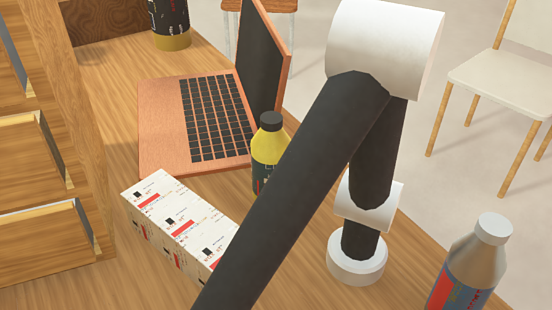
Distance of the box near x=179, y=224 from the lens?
about 0.523 meters

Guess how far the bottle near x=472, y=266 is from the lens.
about 0.410 meters

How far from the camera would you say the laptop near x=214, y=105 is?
about 0.808 meters

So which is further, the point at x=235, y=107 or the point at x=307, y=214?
the point at x=235, y=107

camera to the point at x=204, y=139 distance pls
about 0.732 meters

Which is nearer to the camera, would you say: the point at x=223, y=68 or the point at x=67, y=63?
the point at x=67, y=63

